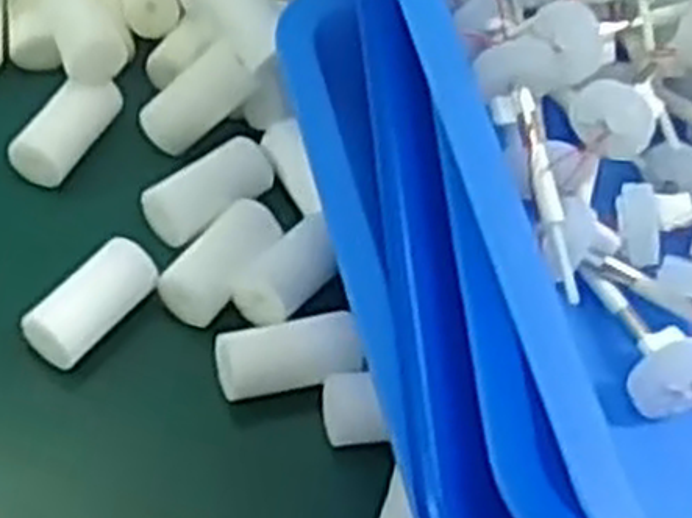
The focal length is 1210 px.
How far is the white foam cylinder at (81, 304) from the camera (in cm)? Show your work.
Endpoints: (36, 353), (144, 249)
Physical size ~ 4.5 cm
Size in pixels = sqrt((144 - 36)**2 + (353 - 249)**2) = 150 px
Depth = focal length * physical size / size in pixels = 1210 * 4.5 / 150 = 36.3 cm
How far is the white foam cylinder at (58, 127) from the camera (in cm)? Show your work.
Endpoints: (112, 81), (29, 182)
Physical size ~ 4.4 cm
Size in pixels = sqrt((112 - 29)**2 + (182 - 81)**2) = 131 px
Depth = focal length * physical size / size in pixels = 1210 * 4.4 / 131 = 40.6 cm
